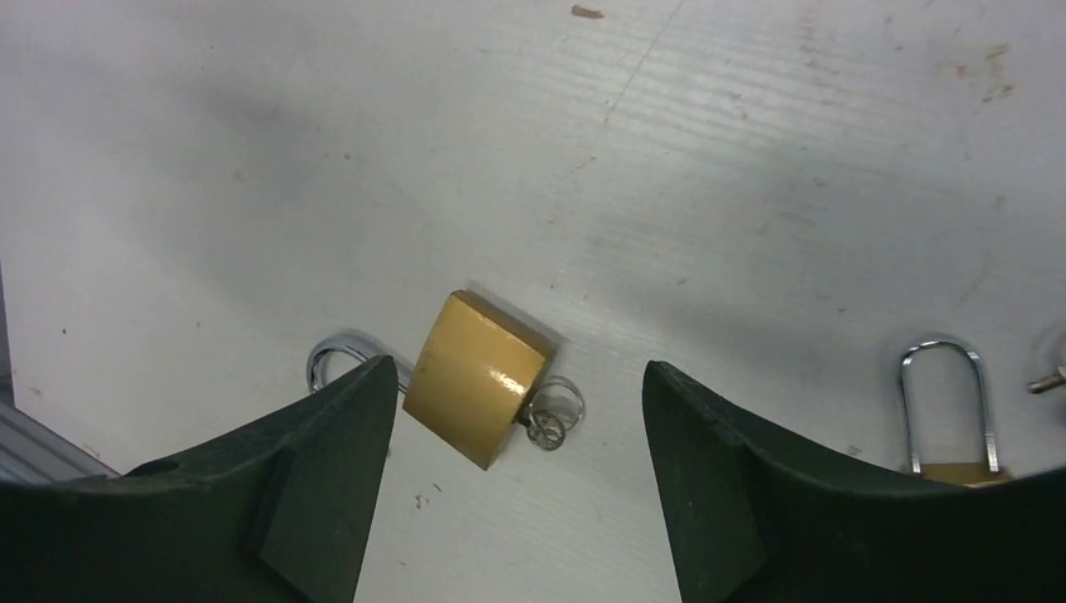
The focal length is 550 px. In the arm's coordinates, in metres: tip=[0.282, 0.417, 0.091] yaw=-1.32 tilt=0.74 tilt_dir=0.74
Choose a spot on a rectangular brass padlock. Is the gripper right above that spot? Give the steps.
Rectangular brass padlock: at (487, 354)
Spot straight below the gripper: (598, 304)
Offset right in the image ≈ -0.043 m
Offset up in the image ≈ -0.023 m
Image right, in the arm's axes = (cos(yaw), sin(yaw)) = (cos(-1.32), sin(-1.32)) = (0.248, -0.969)
Image up, in the arm's axes = (-sin(yaw), cos(yaw)) = (0.969, 0.248)
Move = offset right * image right + offset up * image up = -0.043 * (0.248, -0.969) + (-0.023) * (0.969, 0.248) = (-0.033, 0.036) m
Goal = tip + move = (0.282, 0.417) + (-0.033, 0.036) = (0.249, 0.453) m
Distance to move = sqrt((-0.033)^2 + 0.036^2) = 0.049 m
Lined up (within 0.02 m)? 0.049 >= 0.02, so no
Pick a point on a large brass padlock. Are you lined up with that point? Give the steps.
Large brass padlock: at (986, 470)
Spot straight below the gripper: (598, 304)
Offset right in the image ≈ 0.136 m
Offset up in the image ≈ -0.043 m
Image right, in the arm's axes = (cos(yaw), sin(yaw)) = (cos(-1.32), sin(-1.32)) = (0.248, -0.969)
Image up, in the arm's axes = (-sin(yaw), cos(yaw)) = (0.969, 0.248)
Move = offset right * image right + offset up * image up = 0.136 * (0.248, -0.969) + (-0.043) * (0.969, 0.248) = (-0.008, -0.142) m
Goal = tip + move = (0.282, 0.417) + (-0.008, -0.142) = (0.274, 0.275) m
Distance to move = sqrt((-0.008)^2 + (-0.142)^2) = 0.142 m
Lined up (within 0.02 m)? 0.142 >= 0.02, so no
